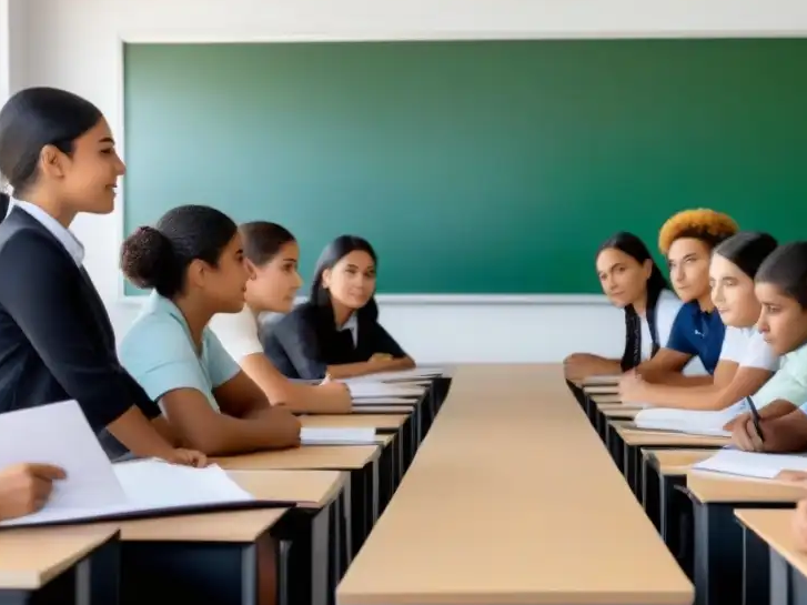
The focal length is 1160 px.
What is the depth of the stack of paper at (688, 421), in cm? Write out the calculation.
Edge pixels: (635, 417), (742, 412)
True size: about 28.8 cm
Size in pixels = sqrt((742 - 635)^2 + (417 - 412)^2) = 107 px
Distance from the camera = focal length * true size / size in pixels = 1160 * 28.8 / 107 = 312.2 cm
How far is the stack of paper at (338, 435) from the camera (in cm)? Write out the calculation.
Edge pixels: (299, 435), (376, 435)
True size: about 18.7 cm
Size in pixels = 376 - 299 = 77 px
Distance from the camera = focal length * true size / size in pixels = 1160 * 18.7 / 77 = 281.7 cm
